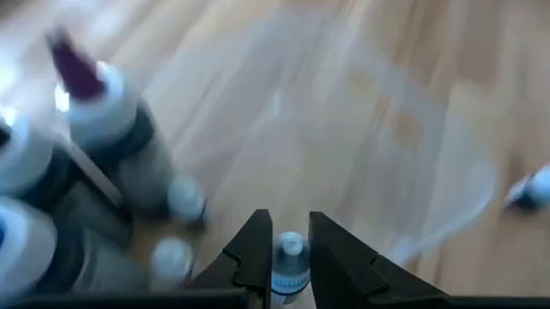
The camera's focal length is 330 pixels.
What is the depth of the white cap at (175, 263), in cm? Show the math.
Physical span: about 2.0 cm
Endpoints: (150, 263), (192, 263)
Span in pixels = 192 - 150 = 42 px
Distance = focal length * physical span / span in pixels = 330 * 2.0 / 42 = 15.7 cm
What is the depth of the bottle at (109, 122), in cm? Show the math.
Physical span: about 3.3 cm
Endpoints: (80, 146), (139, 100)
Span in pixels = sqrt((139 - 80)^2 + (146 - 100)^2) = 75 px
Distance = focal length * physical span / span in pixels = 330 * 3.3 / 75 = 14.5 cm
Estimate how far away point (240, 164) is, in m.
0.232
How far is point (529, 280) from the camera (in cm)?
19.5
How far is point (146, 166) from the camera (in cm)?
16.1
